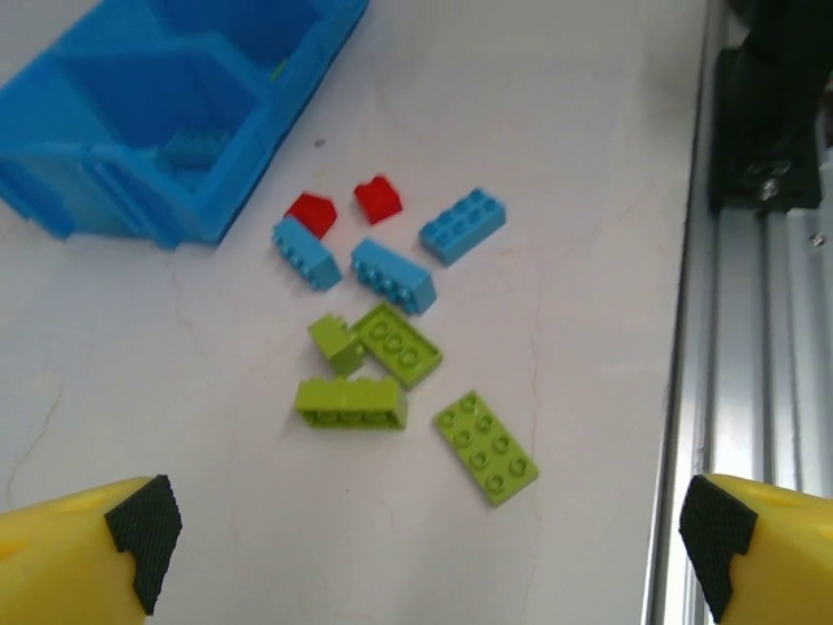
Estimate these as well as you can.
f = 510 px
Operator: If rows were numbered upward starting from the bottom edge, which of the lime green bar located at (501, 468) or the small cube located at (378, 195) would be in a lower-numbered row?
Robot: The lime green bar.
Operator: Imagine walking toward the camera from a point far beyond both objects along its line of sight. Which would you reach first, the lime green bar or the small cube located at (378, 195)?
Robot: The small cube.
